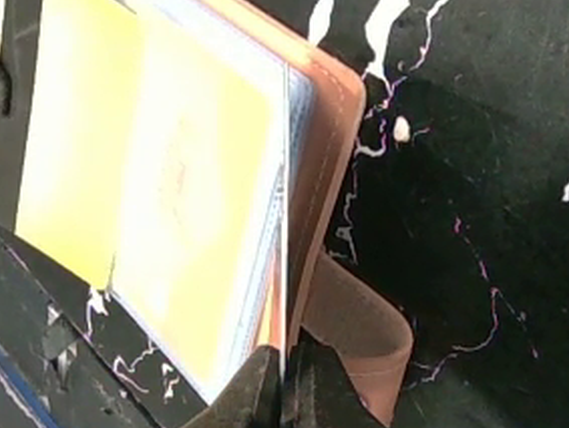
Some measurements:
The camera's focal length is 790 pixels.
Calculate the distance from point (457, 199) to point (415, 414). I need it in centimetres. The straight-line distance between point (457, 199) and point (415, 414) is 5.2 centimetres.
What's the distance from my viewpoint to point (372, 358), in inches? Looking through the camera, point (372, 358) is about 6.3 inches away.
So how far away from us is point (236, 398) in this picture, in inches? In camera coordinates, point (236, 398) has a depth of 4.5 inches.
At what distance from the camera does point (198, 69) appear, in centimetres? In camera coordinates, point (198, 69) has a depth of 17.6 centimetres.
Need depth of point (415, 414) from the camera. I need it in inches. From the lens, point (415, 414) is about 6.5 inches away.
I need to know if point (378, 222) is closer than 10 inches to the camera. Yes
